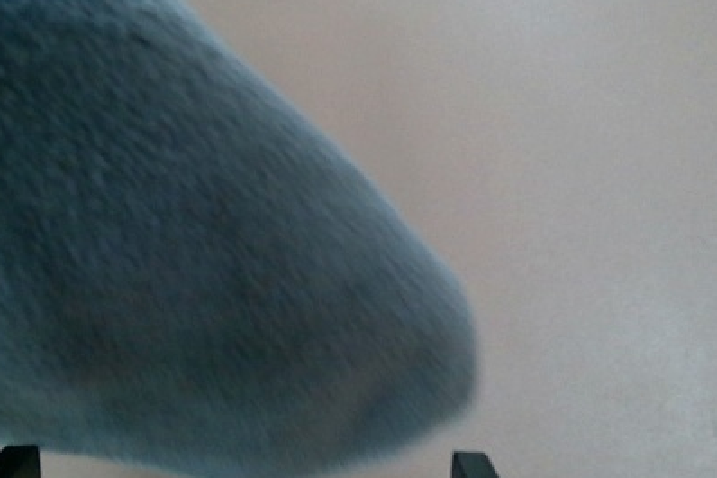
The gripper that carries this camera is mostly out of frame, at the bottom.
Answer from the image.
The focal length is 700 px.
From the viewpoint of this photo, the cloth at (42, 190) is 114 mm away.
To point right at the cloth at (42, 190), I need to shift 32 mm to the left and 69 mm up.
